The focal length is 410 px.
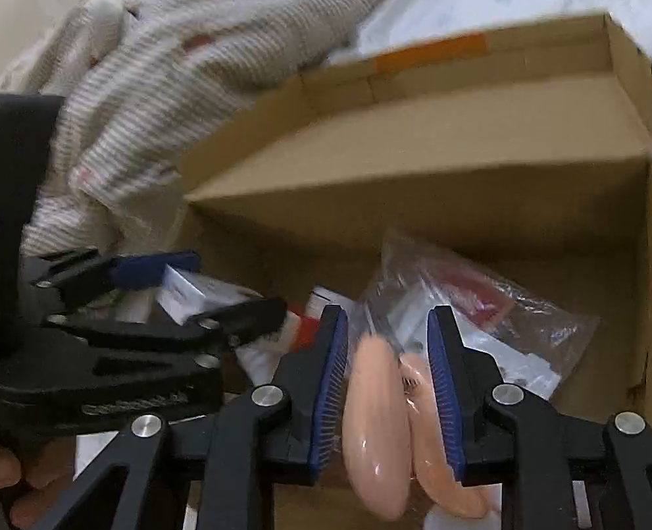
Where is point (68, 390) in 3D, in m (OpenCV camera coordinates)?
(-0.078, 0.039, 0.099)

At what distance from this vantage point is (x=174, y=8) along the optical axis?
0.345 metres

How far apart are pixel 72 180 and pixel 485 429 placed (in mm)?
418

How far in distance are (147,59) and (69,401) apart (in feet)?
1.090

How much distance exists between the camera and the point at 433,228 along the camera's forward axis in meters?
0.210

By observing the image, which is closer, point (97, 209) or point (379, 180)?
point (379, 180)

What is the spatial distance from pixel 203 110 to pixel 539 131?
27.7 cm

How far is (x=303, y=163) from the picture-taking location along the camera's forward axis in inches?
9.56

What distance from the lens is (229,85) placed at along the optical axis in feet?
1.107

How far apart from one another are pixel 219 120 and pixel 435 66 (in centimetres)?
19.6

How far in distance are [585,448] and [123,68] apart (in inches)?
16.95

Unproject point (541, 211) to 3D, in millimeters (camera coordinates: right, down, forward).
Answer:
(97, -23, 164)

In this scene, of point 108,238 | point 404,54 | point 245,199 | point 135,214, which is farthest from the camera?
point 108,238

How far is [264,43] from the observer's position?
336 mm

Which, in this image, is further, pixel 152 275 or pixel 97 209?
pixel 97 209

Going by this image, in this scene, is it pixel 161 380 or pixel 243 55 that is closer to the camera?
pixel 161 380

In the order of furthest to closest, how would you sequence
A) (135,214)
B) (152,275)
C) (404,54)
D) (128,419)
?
(135,214) → (404,54) → (152,275) → (128,419)

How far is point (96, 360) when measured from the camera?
11.6cm

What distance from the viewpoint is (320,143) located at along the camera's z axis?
279 millimetres

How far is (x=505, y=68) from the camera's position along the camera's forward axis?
0.263 m

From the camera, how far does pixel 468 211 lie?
0.184m

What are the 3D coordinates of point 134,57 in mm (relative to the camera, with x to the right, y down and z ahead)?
(-197, -193, 330)

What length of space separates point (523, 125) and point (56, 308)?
239 millimetres
